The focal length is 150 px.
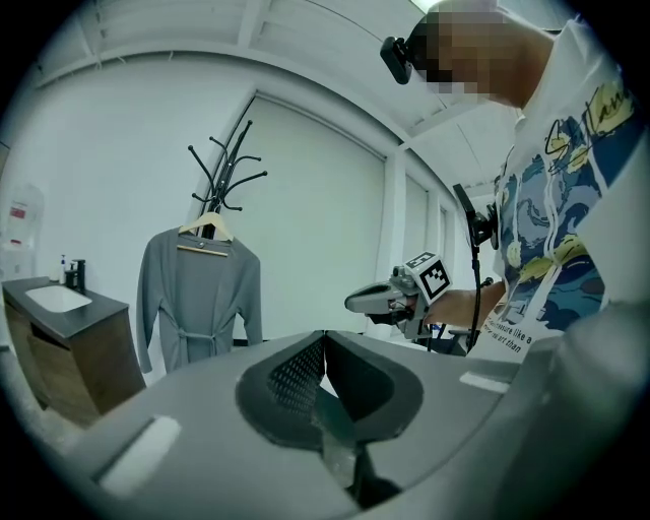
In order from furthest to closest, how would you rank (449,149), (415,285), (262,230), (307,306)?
(449,149) → (307,306) → (262,230) → (415,285)

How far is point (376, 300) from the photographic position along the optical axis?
25.6 cm

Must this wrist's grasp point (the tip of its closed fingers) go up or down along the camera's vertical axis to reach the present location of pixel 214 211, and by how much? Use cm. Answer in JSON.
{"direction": "up", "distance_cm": 25.3}

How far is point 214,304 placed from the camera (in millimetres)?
503

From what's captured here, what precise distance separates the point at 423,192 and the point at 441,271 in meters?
2.39

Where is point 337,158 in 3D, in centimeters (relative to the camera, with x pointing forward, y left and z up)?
(128.0, -11.0, 92.9)

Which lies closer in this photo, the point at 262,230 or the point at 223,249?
the point at 223,249

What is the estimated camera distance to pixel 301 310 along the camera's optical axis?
1.13 metres

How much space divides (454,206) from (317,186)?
2595mm

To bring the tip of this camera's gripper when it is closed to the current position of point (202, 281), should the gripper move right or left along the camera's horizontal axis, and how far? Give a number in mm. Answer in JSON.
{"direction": "left", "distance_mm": 474}

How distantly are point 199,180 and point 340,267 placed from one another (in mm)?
1178

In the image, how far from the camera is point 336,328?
1.27 meters

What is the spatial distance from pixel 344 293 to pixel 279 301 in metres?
0.56

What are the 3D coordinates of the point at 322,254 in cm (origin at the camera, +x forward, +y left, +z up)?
(121.5, 2.7, 3.2)

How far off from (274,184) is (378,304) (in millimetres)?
1102

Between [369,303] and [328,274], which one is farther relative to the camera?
[328,274]

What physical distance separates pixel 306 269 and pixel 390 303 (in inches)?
36.91

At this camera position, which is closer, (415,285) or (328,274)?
(415,285)

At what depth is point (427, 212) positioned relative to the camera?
2.02 metres

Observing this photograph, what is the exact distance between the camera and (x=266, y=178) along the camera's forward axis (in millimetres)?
1003

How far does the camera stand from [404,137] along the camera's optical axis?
1324 millimetres

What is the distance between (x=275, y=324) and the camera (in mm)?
1034

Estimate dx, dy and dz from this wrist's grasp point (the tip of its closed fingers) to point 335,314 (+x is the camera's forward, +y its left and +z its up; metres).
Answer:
(1.162, -0.076, -0.429)

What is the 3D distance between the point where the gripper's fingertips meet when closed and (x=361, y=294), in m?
0.18

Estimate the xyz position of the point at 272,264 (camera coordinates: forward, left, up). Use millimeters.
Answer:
(1033, 370, -43)

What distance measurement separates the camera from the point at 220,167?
0.85 metres

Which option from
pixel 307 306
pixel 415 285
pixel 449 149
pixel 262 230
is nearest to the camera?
pixel 415 285
